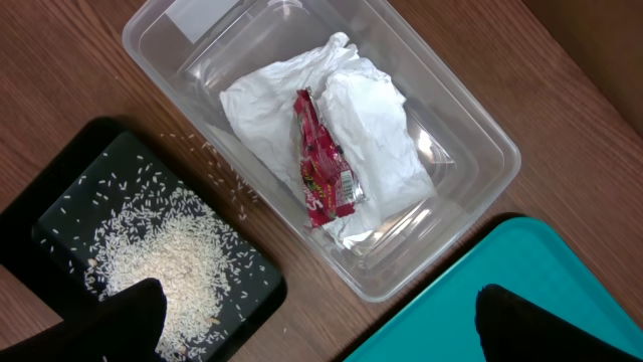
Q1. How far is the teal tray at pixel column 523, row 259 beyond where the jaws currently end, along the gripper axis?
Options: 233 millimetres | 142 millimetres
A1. 233 millimetres

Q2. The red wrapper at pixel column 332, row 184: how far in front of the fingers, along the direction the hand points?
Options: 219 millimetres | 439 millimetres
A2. 219 millimetres

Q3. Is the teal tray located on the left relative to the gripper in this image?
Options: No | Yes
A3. No

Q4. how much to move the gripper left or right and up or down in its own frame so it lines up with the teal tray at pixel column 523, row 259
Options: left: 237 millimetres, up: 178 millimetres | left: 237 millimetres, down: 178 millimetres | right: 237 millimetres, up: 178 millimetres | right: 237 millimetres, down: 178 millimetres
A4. right: 237 millimetres, down: 178 millimetres

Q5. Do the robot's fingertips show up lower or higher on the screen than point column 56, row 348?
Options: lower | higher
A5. higher

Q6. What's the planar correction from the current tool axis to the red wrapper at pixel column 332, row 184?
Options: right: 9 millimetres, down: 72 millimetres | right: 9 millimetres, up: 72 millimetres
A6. right: 9 millimetres, down: 72 millimetres

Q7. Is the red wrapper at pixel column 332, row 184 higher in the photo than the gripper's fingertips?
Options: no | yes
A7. yes

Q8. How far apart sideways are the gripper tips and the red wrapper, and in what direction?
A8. Right: 9 millimetres

